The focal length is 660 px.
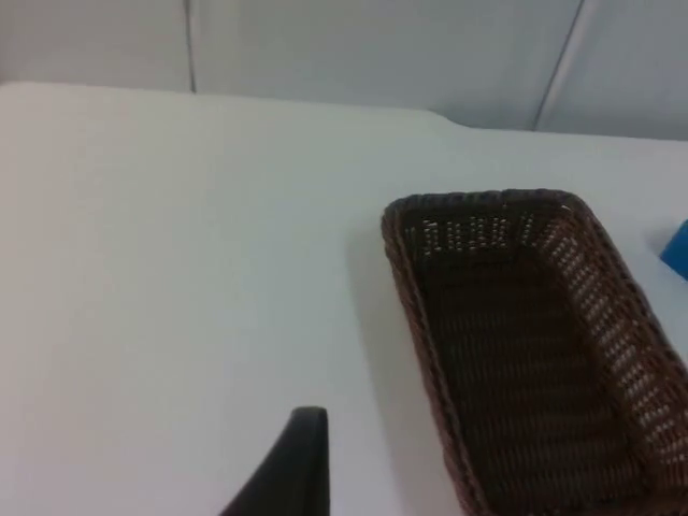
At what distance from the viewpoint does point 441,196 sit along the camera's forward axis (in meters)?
0.57

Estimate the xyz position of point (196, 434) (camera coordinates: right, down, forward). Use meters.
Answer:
(-0.108, 0.117, 0.470)

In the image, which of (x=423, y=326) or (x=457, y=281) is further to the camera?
(x=457, y=281)

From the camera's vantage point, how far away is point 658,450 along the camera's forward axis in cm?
48.2

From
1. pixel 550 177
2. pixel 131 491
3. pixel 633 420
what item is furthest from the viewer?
pixel 550 177

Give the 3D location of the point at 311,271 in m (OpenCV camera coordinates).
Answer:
(-0.033, 0.001, 0.583)

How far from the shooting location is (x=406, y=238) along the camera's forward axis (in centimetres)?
56.9

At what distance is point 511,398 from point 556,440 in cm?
4.4

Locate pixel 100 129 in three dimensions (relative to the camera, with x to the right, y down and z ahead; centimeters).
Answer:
(-25.2, -14.3, 67.6)

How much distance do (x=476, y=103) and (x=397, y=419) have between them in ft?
1.38

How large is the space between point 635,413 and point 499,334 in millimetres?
116

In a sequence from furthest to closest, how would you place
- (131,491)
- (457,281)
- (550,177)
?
(550,177)
(457,281)
(131,491)

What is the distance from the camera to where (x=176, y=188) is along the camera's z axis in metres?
0.63

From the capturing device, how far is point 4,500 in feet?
1.40

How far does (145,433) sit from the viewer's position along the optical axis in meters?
0.47

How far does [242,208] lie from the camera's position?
0.62m

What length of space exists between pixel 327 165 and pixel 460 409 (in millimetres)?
299

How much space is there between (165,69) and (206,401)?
392 mm

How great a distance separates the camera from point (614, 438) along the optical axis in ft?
1.63

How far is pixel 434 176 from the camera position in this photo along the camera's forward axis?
68.7 cm

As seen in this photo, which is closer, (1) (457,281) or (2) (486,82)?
(1) (457,281)

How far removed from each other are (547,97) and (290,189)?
0.33 meters
